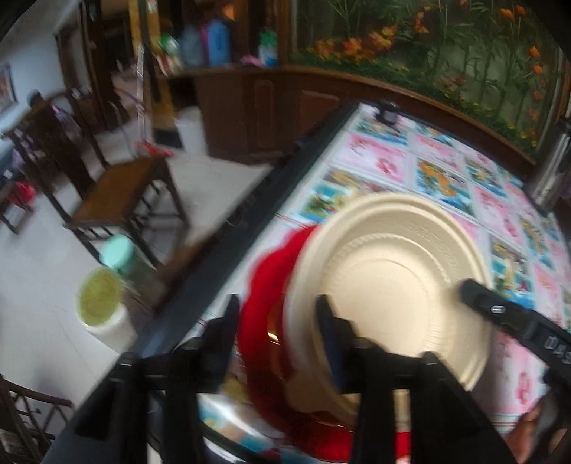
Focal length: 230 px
What distance is the surface at column 370, row 286 from the camera at, in meters? Return JSON.
Answer: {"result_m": 0.15}
Taking the surface at column 145, row 382 as the closer one, how much farther is the surface at column 301, row 332, in meters? Return JSON.
Answer: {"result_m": 0.04}
Given 2.3 m, is the surface at column 165, row 196 nearer the camera than that? Return JSON.
Answer: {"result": true}
Say the depth of the surface at column 233, row 119. I need it in meters. Return JSON.
Answer: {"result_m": 1.36}
What's the length of the vector from the surface at column 370, row 286 to the surface at column 145, row 382, in meters? Return JSON.
Answer: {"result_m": 0.14}
distance camera the surface at column 163, row 133
I need it in meters. Return JSON.
Answer: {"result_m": 1.75}
